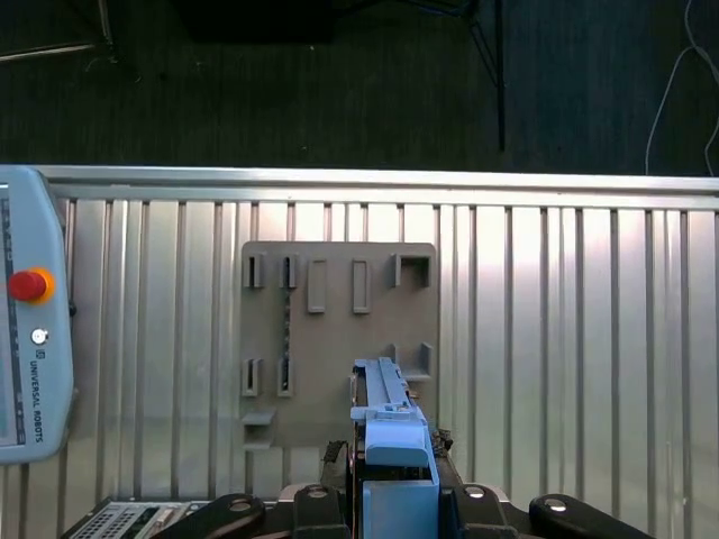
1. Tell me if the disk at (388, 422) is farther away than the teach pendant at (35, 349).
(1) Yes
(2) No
(2) No
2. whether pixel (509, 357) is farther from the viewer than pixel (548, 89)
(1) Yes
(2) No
(2) No
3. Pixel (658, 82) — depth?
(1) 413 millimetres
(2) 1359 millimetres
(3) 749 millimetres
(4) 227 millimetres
(2) 1359 millimetres
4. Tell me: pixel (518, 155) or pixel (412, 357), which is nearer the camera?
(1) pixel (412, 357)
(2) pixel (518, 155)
(1) pixel (412, 357)
